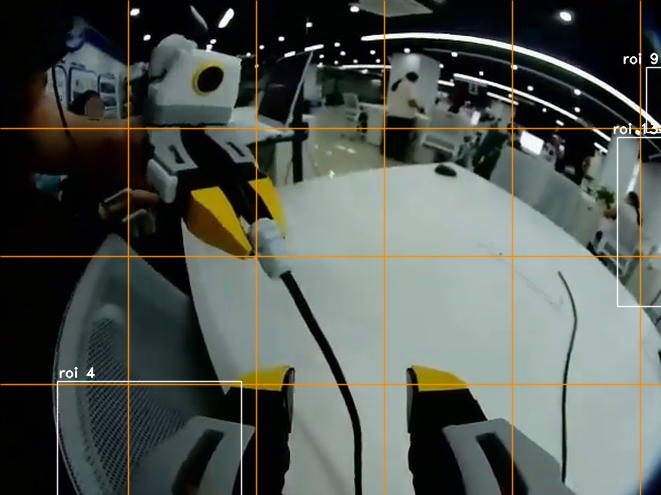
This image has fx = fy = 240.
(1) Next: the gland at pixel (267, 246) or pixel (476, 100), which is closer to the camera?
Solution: The gland at pixel (267, 246), by the look of it.
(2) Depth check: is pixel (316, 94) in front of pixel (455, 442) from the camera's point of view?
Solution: No.
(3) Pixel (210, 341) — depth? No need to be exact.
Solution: Looks like 27 cm.
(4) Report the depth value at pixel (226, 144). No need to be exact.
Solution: It's 17 cm away.
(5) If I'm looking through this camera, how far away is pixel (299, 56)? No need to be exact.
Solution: The depth is 50 cm.
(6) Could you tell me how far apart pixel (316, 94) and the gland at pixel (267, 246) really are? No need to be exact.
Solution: The distance is about 595 cm.
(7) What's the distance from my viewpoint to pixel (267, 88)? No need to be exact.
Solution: Approximately 70 cm.
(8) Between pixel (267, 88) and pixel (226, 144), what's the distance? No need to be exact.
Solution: Close to 74 cm.
